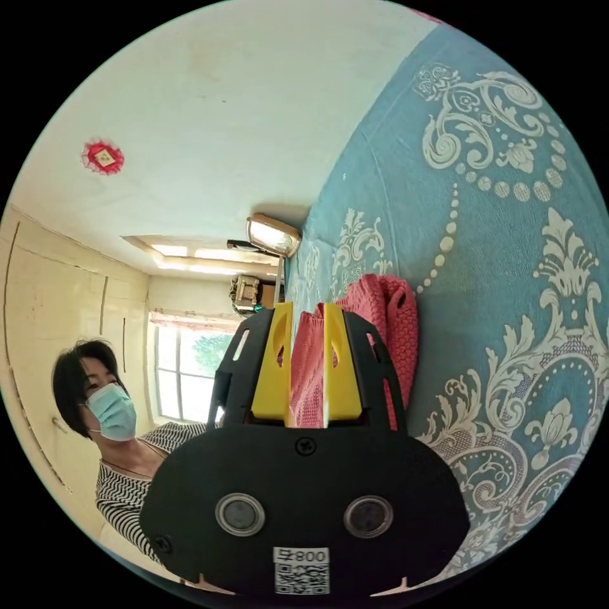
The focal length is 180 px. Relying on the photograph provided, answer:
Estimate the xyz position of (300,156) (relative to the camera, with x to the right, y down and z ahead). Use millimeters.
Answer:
(-23, -522, 478)

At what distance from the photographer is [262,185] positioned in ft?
2.125

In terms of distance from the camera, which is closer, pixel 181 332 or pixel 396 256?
pixel 396 256

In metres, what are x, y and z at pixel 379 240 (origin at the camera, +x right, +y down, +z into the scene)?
(0.128, -0.120, 0.286)

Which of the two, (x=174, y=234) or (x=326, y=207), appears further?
(x=174, y=234)

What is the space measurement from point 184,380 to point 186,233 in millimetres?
3278

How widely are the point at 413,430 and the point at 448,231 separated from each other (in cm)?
23.7

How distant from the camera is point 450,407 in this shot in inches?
4.96

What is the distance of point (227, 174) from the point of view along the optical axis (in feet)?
1.841

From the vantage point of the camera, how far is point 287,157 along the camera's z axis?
484 millimetres

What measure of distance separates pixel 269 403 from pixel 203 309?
342.6 cm

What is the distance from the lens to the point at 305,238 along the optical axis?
87.3 cm

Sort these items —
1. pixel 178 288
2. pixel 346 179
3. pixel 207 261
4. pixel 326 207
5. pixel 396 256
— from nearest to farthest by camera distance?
pixel 396 256 → pixel 346 179 → pixel 326 207 → pixel 207 261 → pixel 178 288

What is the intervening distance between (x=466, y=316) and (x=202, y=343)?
3769 mm

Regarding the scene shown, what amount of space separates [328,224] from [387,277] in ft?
1.329

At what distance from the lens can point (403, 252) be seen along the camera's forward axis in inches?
8.92

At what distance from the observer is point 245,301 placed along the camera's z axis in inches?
94.71

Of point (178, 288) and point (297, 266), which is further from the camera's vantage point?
point (178, 288)

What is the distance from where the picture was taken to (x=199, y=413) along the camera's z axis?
3071 mm

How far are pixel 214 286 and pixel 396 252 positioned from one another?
10.871ft

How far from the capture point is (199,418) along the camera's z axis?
3.056 meters

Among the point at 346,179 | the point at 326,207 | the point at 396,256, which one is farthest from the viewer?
the point at 326,207

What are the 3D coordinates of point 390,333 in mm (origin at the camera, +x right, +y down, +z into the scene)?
(97, 28, 192)
